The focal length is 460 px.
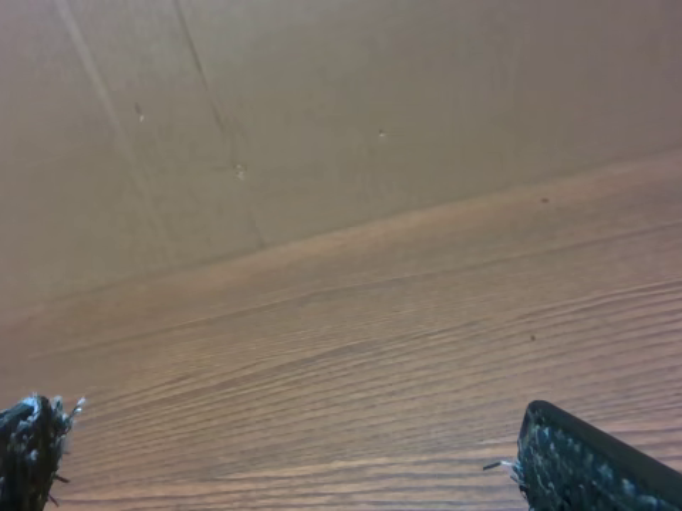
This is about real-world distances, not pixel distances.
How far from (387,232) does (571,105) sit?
260 mm

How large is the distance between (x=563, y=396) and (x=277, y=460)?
0.19 metres

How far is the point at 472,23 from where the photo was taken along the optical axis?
0.53m

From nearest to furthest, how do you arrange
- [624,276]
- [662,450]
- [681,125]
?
[662,450] → [624,276] → [681,125]

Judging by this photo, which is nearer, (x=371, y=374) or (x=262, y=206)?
(x=371, y=374)

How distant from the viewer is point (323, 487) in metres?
0.29

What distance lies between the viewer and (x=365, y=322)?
433 millimetres

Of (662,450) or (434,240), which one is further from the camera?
(434,240)

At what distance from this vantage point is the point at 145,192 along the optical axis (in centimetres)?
62.3

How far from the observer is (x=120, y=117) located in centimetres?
57.8

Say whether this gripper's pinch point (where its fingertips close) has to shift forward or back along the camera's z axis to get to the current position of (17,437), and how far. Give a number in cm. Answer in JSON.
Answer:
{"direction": "back", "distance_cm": 2.2}

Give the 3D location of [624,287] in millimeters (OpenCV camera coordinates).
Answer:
(224, 25, 387)

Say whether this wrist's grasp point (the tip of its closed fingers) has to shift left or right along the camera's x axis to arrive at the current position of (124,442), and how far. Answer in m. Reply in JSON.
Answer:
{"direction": "left", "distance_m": 0.173}

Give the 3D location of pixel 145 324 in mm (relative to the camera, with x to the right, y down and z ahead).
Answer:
(-239, 85, 544)

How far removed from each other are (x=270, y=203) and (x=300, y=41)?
0.21 meters

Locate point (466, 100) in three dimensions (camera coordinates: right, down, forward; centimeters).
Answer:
(14.9, -18.6, 56.5)

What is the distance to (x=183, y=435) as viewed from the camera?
36.2cm

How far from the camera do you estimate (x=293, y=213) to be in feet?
2.08

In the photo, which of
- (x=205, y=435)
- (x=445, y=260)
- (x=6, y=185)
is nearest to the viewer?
(x=205, y=435)

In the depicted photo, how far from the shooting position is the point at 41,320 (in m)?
0.65

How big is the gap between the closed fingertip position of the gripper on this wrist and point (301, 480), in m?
0.23

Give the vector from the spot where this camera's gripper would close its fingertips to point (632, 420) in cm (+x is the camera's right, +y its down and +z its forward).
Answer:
(17.8, 6.2, 18.8)

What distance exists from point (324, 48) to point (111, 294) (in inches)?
18.05

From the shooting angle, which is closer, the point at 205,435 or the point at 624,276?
the point at 205,435

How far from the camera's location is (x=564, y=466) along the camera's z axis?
0.282ft

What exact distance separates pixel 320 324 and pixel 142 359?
0.20m

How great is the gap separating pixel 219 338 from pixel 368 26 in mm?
389
